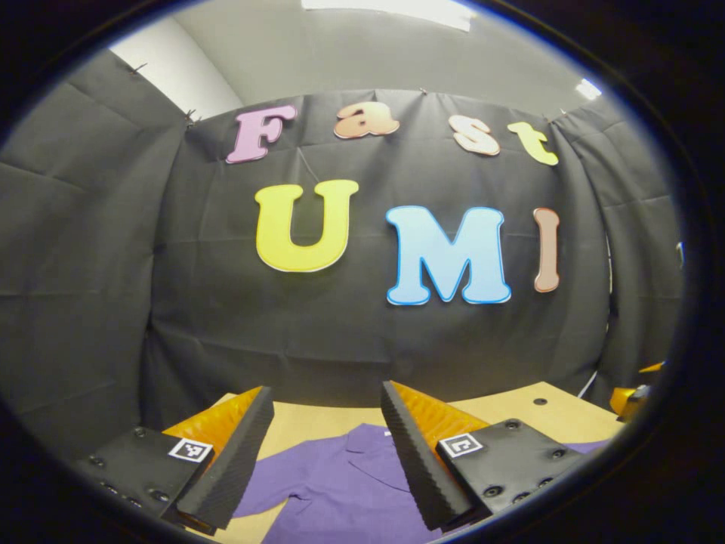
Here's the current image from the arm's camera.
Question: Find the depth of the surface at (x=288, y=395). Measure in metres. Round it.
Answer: 0.65

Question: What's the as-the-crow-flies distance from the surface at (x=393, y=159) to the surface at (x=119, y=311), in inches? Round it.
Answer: 49

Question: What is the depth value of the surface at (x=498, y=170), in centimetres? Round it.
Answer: 76

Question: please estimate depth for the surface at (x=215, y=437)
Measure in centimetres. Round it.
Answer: 7

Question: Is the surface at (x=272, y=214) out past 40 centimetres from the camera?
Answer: yes

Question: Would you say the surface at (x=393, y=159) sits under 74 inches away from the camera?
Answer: yes

